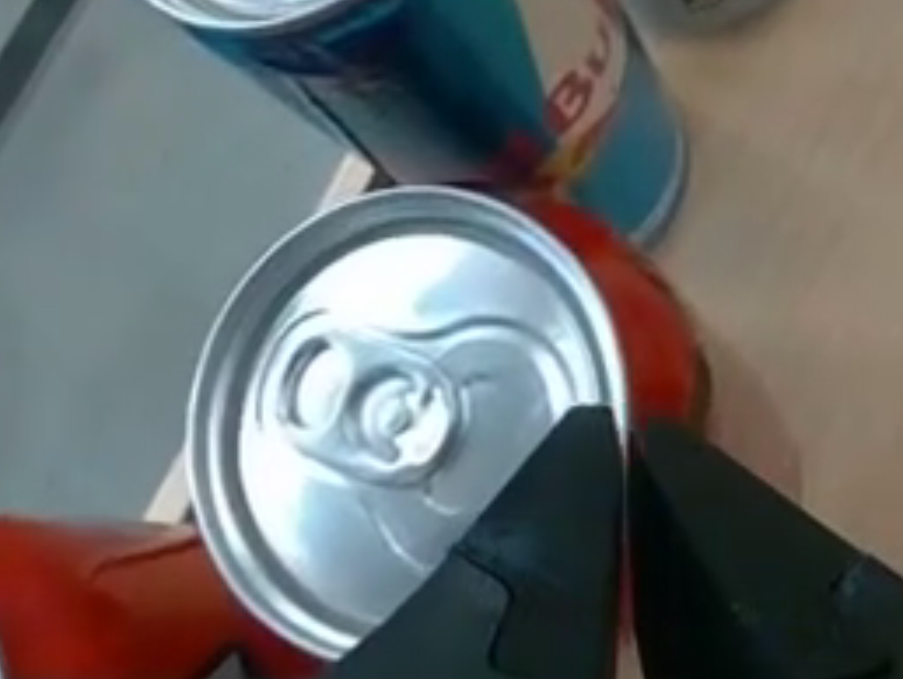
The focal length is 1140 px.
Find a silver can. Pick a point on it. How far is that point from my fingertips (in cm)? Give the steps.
Where the fingertips would meet: at (622, 457), depth ≈ 11.0 cm
Silver can: at (411, 341), depth ≈ 12.7 cm
Forward = object depth - fingertip depth = 12.7 - 11.0 = 1.7 cm
Right of the fingertips ≈ -2.2 cm
Down from the fingertips ≈ -1.0 cm
Distance = sqrt(forward^2 + right^2 + down^2) = sqrt(1.7^2 + (-2.2)^2 + (-1.0)^2) = 3.0 cm
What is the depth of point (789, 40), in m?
0.25
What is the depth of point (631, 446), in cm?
9.7
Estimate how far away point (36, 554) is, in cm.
15.4
